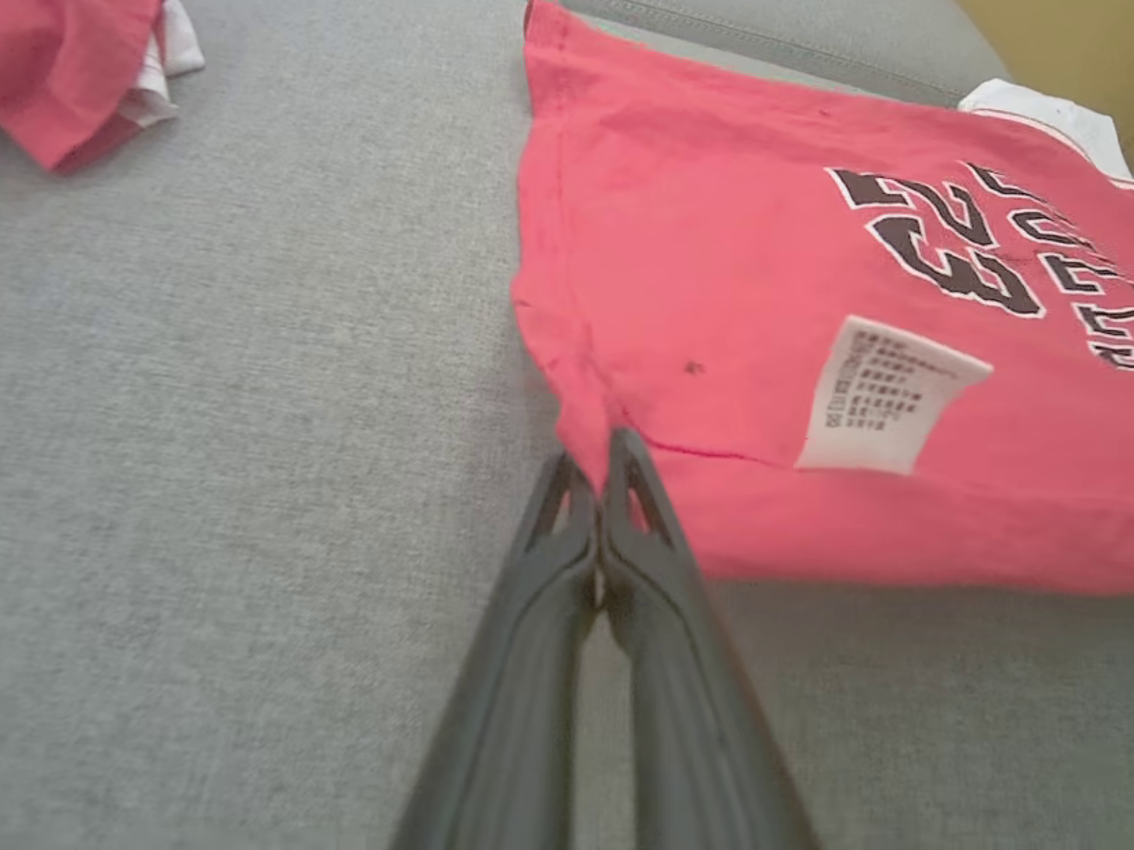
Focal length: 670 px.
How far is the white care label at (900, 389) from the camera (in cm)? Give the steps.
Physical size ≈ 2.7 cm
Endpoints: (872, 469), (919, 335)
Apparent size = sqrt((919 - 872)^2 + (469 - 335)^2) = 142 px
Depth = focal length * physical size / apparent size = 670 * 2.7 / 142 = 12.7 cm
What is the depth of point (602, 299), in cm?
21.5
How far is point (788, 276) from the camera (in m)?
0.24
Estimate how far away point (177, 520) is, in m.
0.16
